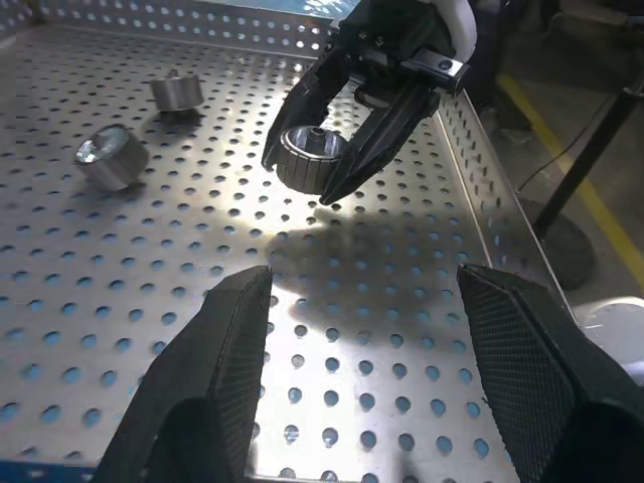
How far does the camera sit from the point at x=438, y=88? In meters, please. 0.194
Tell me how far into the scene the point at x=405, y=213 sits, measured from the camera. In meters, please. 0.251
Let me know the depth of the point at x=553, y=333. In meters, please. 0.069
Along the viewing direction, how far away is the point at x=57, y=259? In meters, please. 0.195
